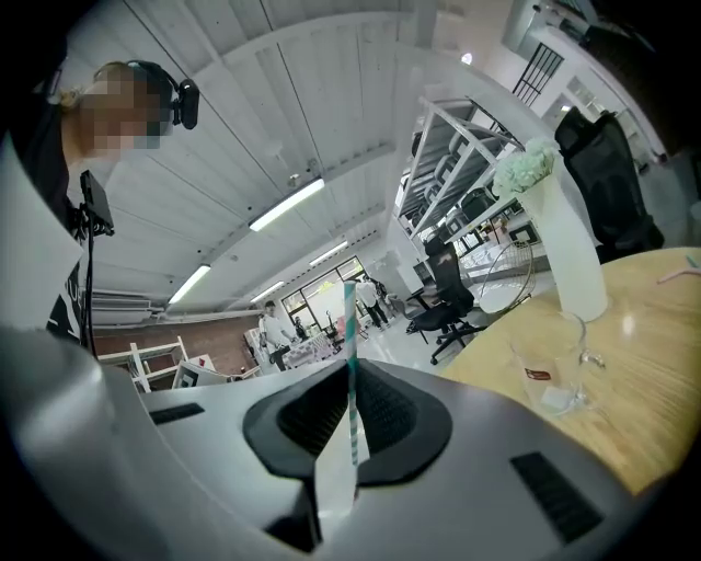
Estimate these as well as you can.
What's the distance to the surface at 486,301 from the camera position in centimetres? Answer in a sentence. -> In this image, the depth of the surface at 486,301 is roughly 100cm.
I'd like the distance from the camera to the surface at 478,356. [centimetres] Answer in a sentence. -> In this image, the depth of the surface at 478,356 is roughly 28cm.
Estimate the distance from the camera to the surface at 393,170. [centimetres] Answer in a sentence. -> The distance between the camera and the surface at 393,170 comes out to 272cm.
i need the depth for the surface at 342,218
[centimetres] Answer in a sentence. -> From the viewpoint of this photo, the surface at 342,218 is 386cm away.
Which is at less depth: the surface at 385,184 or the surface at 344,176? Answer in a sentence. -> In this photo, of the surface at 385,184 and the surface at 344,176, the one closer to the camera is the surface at 344,176.
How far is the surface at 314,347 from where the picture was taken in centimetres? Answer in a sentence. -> The image puts the surface at 314,347 at a depth of 269cm.
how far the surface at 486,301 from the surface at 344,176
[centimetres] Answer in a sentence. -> The distance separating the surface at 486,301 and the surface at 344,176 is roughly 254cm.
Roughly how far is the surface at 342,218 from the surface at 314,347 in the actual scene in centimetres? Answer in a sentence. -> From the surface at 342,218 to the surface at 314,347 it is 293cm.
